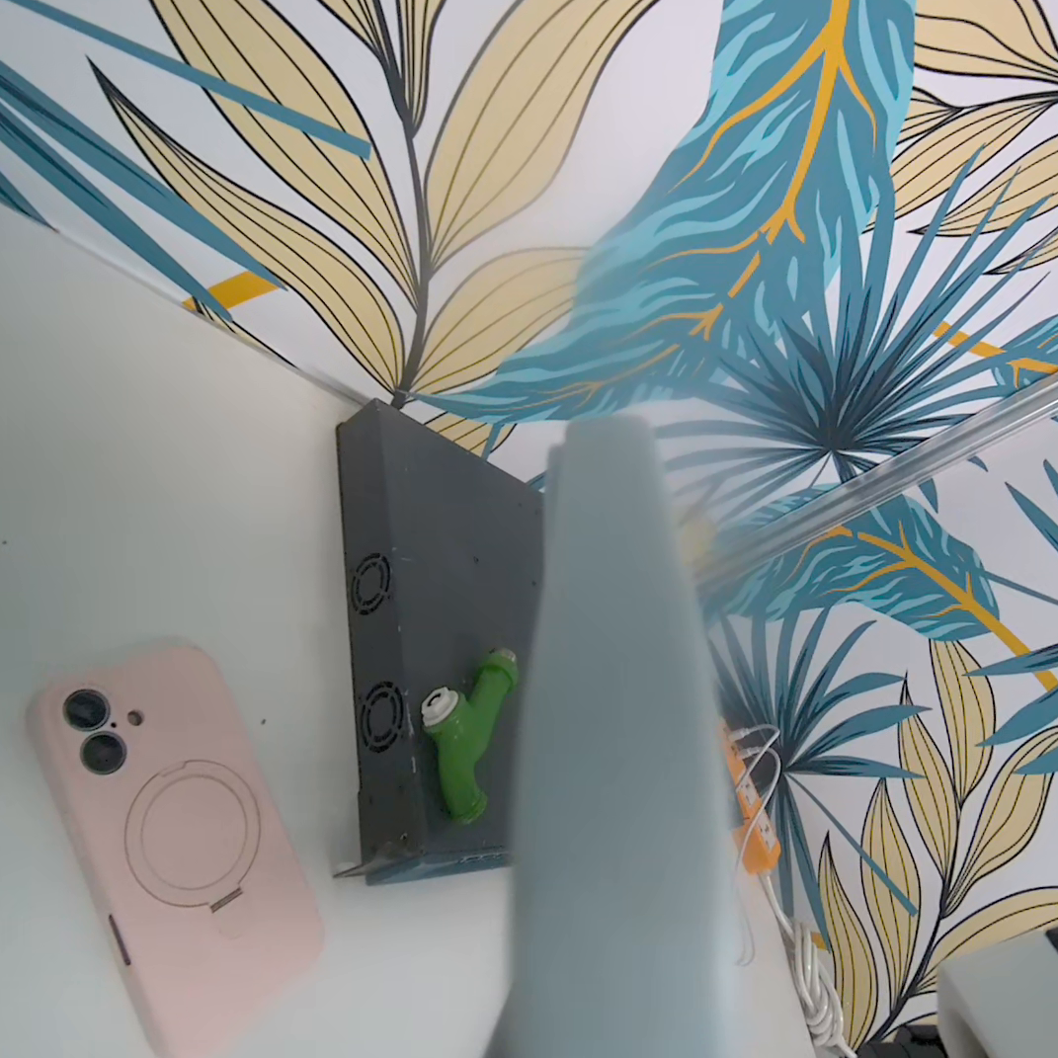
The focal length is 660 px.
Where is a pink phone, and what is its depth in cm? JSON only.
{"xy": [196, 881], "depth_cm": 27.7}
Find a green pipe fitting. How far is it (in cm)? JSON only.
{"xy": [458, 720], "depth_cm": 36.4}
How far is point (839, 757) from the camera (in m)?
0.814
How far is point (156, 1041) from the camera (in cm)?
24.9
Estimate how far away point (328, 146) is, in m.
0.377
